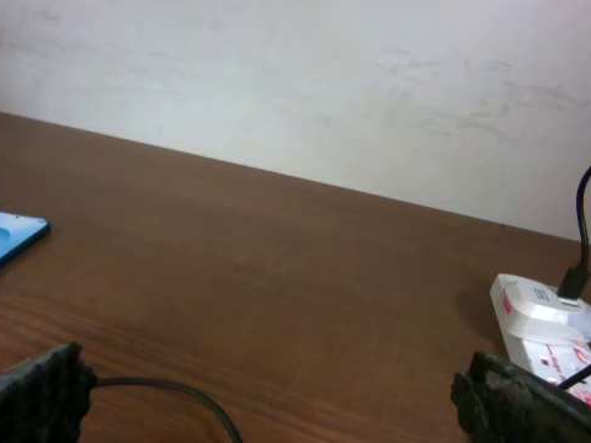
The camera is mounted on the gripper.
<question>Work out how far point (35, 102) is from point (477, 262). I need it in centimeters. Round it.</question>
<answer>Best guess: 75 cm.</answer>
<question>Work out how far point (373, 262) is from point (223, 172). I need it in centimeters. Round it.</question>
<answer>Best guess: 28 cm.</answer>
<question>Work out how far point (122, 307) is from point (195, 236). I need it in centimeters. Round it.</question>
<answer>Best guess: 13 cm.</answer>
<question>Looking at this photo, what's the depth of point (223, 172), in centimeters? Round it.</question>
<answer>Depth: 61 cm.</answer>
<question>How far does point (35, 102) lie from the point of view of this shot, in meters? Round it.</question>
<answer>I'd say 0.67 m.</answer>
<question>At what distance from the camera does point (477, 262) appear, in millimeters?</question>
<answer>It's about 497 mm away.</answer>
